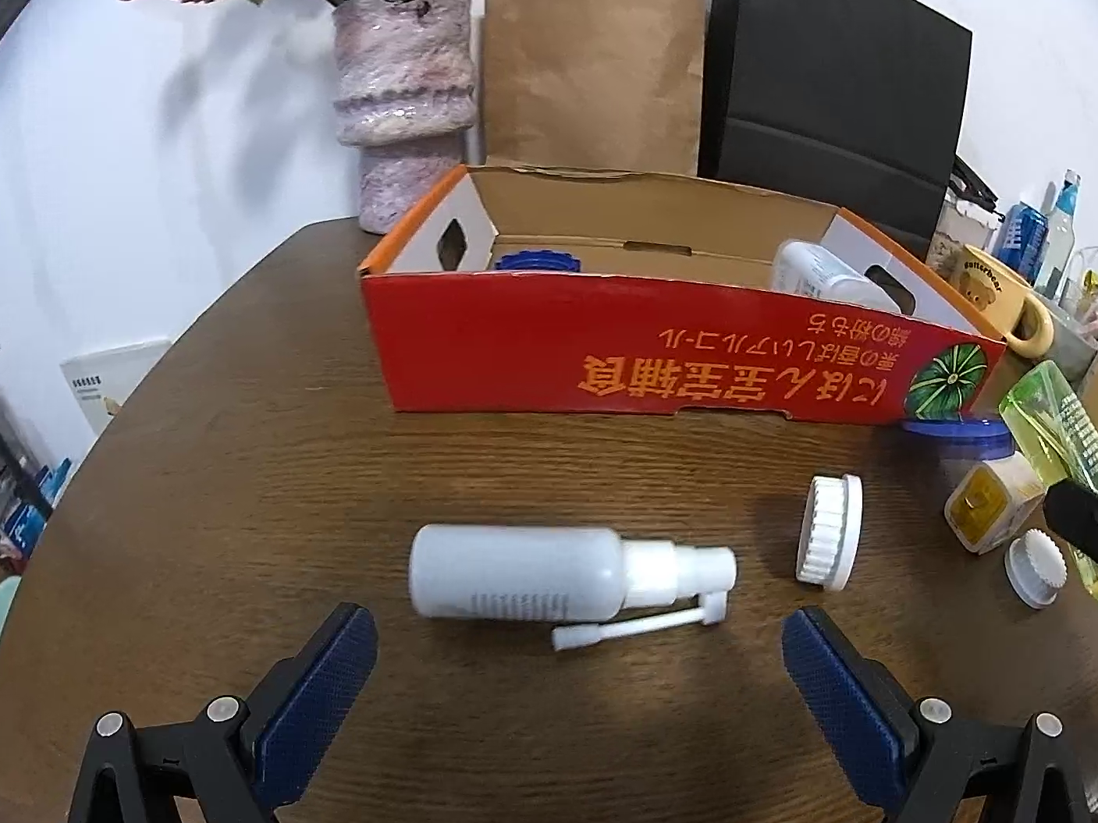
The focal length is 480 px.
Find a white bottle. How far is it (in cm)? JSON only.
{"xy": [466, 571], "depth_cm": 12.8}
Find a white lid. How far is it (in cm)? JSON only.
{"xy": [835, 501], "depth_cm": 13.9}
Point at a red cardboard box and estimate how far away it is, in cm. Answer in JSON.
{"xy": [669, 321], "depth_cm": 17.7}
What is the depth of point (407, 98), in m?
0.29
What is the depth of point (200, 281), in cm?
48.9
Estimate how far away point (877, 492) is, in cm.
19.2
